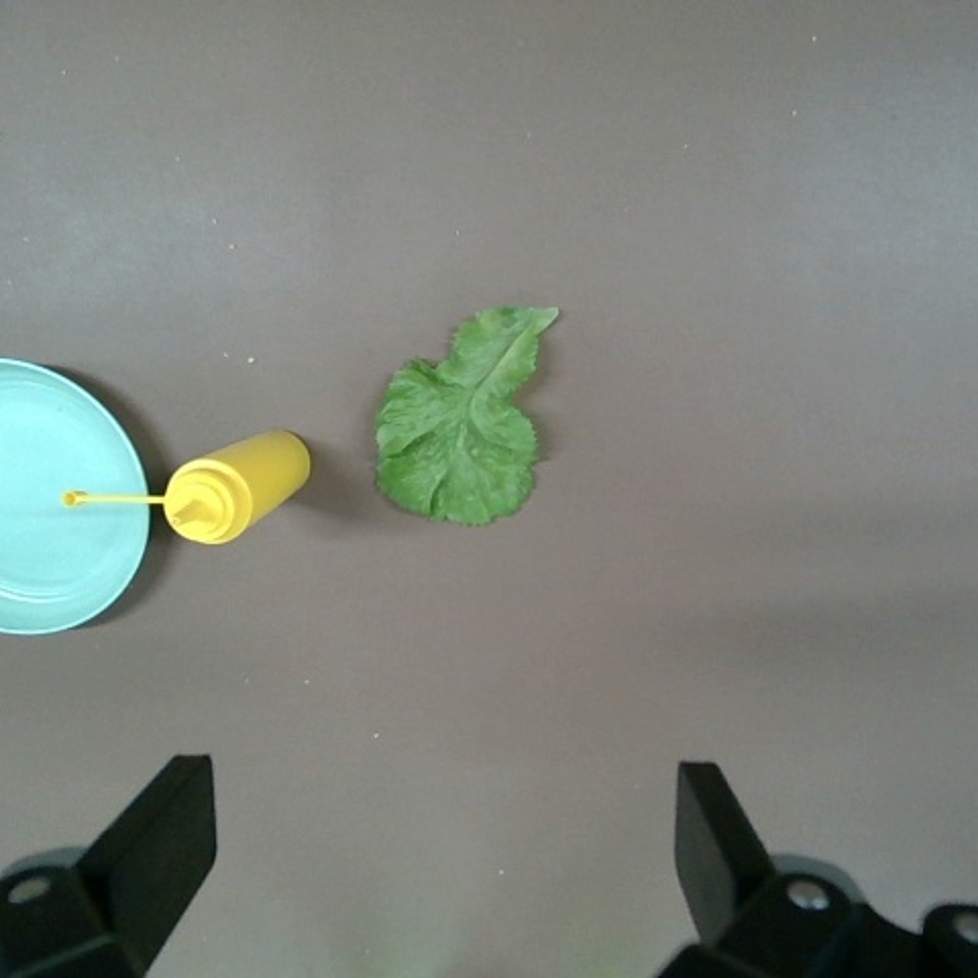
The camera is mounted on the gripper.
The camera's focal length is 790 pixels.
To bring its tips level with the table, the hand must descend 40.6 cm.
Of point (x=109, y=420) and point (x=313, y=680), point (x=109, y=420) is higher.
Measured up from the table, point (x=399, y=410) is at 1.7 cm.
